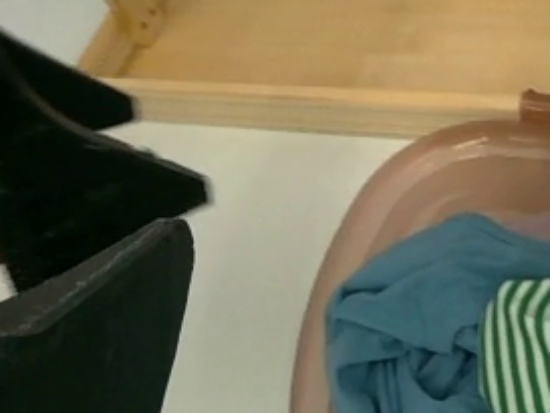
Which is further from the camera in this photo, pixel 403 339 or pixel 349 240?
pixel 349 240

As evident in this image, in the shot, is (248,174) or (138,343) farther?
(248,174)

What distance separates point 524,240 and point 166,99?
1.394ft

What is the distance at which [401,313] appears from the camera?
47.5 cm

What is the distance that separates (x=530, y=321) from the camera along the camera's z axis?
419mm

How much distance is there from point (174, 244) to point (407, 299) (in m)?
0.34

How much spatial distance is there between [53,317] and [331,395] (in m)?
0.41

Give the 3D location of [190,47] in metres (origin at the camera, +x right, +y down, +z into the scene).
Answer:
(-0.090, -0.175, 0.880)

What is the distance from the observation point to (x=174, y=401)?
65.9cm

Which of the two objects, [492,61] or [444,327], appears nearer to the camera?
[444,327]

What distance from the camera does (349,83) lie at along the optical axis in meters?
0.77

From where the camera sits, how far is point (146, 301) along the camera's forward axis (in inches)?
5.23

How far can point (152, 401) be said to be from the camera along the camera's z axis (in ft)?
0.45

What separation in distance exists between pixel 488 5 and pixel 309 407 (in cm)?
45.0

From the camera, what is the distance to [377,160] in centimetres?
70.8

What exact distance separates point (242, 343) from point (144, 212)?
35.7cm

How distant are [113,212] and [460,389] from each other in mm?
241

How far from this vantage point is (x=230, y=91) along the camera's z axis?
750 mm

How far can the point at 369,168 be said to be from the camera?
70.7 centimetres

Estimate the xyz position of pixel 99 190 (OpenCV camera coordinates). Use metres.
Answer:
(-0.063, -0.007, 0.309)

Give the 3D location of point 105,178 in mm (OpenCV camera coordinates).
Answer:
(-61, -11, 308)

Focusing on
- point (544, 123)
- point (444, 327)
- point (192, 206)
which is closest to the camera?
point (192, 206)

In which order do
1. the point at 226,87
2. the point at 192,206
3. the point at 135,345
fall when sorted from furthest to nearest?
the point at 226,87, the point at 192,206, the point at 135,345
